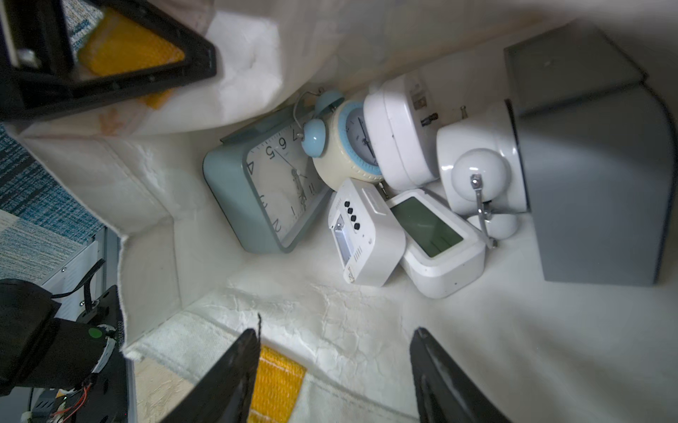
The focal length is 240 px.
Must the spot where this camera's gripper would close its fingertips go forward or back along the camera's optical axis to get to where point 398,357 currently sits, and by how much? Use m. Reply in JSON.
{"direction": "forward", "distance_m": 0.057}

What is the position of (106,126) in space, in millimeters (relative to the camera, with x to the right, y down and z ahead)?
(-120, -41, 125)

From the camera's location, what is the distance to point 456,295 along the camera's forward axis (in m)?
0.16

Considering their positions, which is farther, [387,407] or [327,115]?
[327,115]

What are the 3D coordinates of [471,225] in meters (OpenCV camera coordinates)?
(0.095, 0.011, 0.166)

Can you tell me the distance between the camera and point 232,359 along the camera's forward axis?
0.249 ft

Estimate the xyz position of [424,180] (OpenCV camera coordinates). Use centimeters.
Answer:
(7.2, -2.2, 19.3)

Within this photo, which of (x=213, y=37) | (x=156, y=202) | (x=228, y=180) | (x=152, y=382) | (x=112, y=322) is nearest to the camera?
(x=213, y=37)

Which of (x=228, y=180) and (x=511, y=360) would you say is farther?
(x=228, y=180)

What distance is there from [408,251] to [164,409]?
0.933 ft

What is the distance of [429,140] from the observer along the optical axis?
0.595 feet

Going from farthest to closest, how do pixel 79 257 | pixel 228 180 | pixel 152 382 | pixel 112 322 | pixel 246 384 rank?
1. pixel 79 257
2. pixel 112 322
3. pixel 152 382
4. pixel 228 180
5. pixel 246 384

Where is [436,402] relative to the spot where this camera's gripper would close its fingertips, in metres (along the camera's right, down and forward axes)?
(0.033, 0.008, -0.017)

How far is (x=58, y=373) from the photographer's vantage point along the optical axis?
10.51 inches

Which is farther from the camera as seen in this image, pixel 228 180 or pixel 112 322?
pixel 112 322

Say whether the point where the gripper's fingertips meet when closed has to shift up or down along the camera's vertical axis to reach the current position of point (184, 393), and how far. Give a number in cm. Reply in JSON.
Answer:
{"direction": "down", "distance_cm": 12.3}

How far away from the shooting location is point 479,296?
0.16 m

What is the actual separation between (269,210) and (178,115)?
81 mm

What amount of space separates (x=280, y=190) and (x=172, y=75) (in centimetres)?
9.9

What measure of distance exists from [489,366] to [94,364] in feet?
1.38

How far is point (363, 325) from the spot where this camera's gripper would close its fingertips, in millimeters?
76

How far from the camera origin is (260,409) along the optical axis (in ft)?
0.42

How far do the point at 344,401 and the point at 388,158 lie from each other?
6.14 inches

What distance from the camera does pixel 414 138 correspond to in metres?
0.17

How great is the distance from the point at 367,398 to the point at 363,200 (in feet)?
0.39

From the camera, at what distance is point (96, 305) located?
0.35 meters

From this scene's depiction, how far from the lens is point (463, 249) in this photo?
158mm
